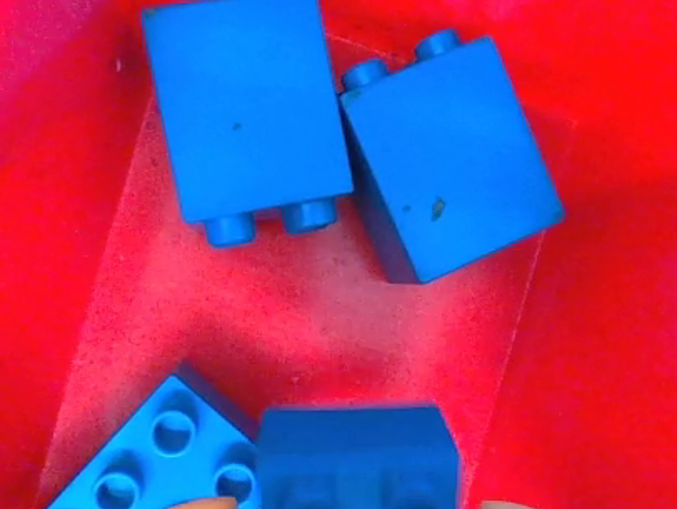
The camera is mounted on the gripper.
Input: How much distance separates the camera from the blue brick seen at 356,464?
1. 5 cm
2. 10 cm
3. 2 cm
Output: 2.
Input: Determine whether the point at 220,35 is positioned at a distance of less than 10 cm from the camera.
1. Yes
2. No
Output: 2.
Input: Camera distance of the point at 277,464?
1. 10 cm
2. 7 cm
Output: 1.
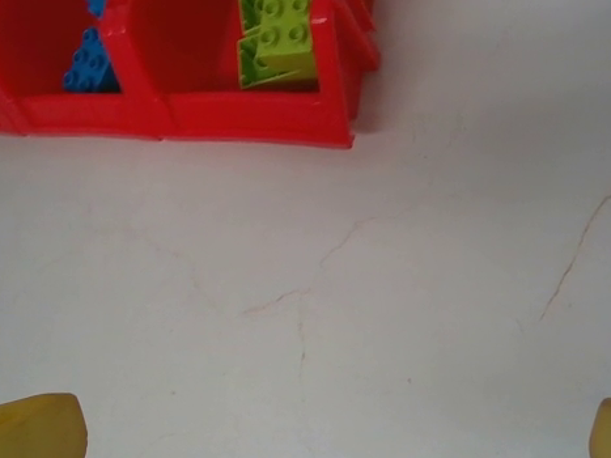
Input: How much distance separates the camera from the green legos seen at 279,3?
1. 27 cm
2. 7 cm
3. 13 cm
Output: 1.
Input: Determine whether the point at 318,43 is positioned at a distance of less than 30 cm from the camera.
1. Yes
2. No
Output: 1.
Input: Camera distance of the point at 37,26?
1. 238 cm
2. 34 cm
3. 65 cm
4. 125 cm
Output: 2.
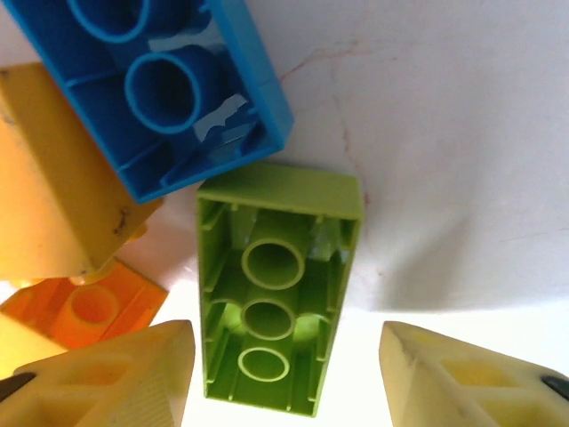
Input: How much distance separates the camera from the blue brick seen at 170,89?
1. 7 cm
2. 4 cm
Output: 1.
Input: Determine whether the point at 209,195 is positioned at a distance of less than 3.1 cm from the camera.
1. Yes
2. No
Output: 2.
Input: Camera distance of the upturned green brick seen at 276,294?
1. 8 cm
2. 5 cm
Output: 1.
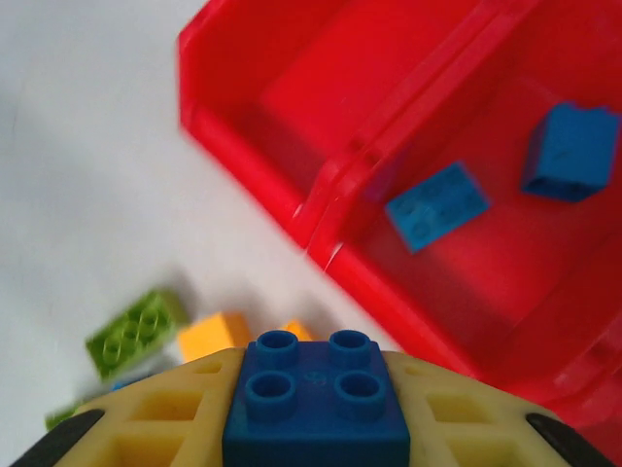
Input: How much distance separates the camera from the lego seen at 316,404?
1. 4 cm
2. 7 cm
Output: 2.
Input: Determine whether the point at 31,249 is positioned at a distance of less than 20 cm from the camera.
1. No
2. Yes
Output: 1.
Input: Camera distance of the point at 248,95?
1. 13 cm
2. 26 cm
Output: 2.
